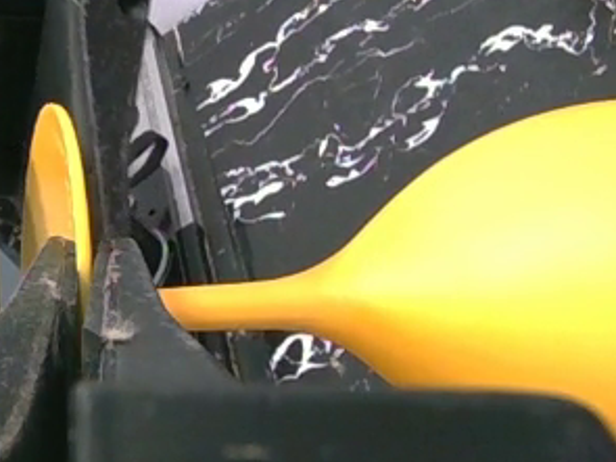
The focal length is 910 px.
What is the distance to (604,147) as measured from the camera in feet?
0.59

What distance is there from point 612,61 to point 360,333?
0.39 m

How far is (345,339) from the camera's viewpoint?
17.9 centimetres

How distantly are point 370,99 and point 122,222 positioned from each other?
434mm

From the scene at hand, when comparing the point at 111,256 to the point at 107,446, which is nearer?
the point at 107,446

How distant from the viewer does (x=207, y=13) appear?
0.76 metres

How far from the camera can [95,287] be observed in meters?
0.12

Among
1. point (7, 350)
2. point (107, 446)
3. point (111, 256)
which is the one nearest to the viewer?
point (107, 446)

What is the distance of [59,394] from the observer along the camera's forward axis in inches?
3.34

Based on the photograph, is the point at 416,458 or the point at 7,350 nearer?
the point at 416,458

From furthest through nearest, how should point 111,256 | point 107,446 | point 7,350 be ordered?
point 111,256
point 7,350
point 107,446

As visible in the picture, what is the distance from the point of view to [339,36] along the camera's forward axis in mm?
650

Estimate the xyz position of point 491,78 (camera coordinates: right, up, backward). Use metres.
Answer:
(0.105, 0.091, -0.555)

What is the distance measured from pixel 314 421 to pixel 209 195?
0.60m

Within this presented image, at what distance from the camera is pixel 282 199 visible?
1.937 ft

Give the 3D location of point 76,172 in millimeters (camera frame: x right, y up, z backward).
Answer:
(-43, 11, -164)

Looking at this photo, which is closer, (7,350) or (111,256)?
(7,350)

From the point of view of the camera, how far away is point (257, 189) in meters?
0.61

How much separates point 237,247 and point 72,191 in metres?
0.43

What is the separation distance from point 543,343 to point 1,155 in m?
0.13

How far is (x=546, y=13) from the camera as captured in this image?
56.0cm

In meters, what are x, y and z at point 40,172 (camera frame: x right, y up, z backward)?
(-0.056, 0.012, -0.183)
